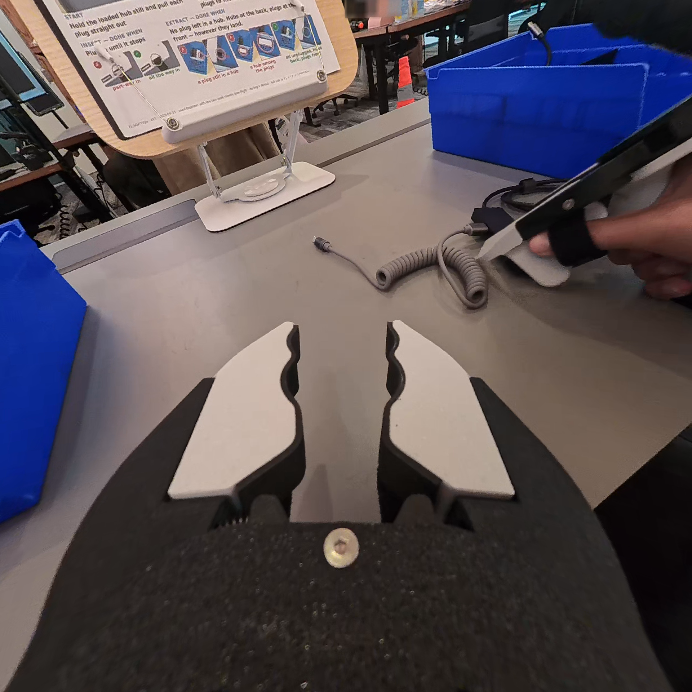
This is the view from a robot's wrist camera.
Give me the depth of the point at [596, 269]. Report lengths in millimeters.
It's roughly 241 mm from the lens.

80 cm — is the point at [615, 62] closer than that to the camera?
Yes.

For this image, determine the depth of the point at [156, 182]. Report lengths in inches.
It's about 59.7 in away.

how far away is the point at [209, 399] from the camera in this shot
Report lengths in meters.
It's 0.084 m away.

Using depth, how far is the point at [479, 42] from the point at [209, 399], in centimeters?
About 334.6 cm apart.

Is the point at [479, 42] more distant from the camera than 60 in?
Yes.

